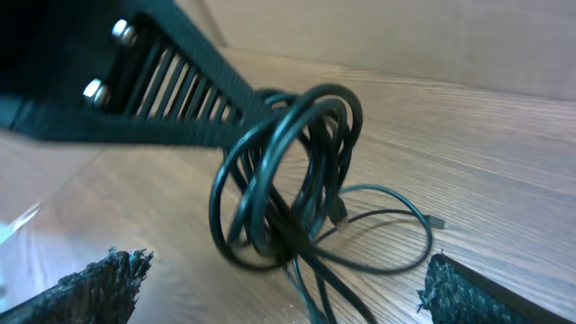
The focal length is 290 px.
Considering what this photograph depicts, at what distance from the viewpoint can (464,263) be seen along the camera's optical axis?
345 mm

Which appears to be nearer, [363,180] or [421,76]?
[363,180]

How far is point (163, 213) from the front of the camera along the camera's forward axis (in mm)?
574

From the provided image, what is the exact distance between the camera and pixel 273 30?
0.72m

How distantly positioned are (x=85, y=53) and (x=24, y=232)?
87.3cm

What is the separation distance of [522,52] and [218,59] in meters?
0.49

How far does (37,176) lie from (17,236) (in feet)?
0.49

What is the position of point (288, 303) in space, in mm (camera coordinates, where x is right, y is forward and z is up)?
(4, 389, -191)

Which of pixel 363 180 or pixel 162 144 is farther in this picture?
pixel 363 180

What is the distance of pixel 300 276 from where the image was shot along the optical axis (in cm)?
39.3

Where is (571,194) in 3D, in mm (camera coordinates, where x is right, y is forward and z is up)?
(344, 349, -41)

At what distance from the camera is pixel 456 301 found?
0.08 m

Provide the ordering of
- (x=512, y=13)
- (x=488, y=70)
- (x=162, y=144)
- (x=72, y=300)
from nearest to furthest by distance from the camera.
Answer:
(x=72, y=300)
(x=162, y=144)
(x=512, y=13)
(x=488, y=70)

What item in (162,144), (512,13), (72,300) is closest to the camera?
(72,300)

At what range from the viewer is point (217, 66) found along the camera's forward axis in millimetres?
104

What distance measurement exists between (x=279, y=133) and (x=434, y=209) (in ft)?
1.18

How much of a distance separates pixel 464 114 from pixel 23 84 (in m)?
0.54

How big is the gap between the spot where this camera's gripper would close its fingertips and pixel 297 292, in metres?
0.33

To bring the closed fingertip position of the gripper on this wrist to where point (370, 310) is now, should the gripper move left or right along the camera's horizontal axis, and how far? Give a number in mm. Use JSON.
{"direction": "right", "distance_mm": 102}

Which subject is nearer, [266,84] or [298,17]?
[298,17]

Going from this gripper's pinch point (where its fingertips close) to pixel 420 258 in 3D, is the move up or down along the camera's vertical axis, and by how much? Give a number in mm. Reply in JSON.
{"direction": "down", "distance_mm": 89}

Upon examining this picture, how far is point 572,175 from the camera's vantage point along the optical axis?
0.36 m

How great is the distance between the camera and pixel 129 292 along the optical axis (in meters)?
0.09

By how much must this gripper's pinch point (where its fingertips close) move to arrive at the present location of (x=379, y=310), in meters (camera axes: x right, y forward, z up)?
(0.112, 0.252, -0.145)

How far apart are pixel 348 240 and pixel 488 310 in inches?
13.99

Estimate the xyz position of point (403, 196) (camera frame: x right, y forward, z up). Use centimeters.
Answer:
(17.1, 42.2, -5.2)

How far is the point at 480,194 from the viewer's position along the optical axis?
15.19 inches
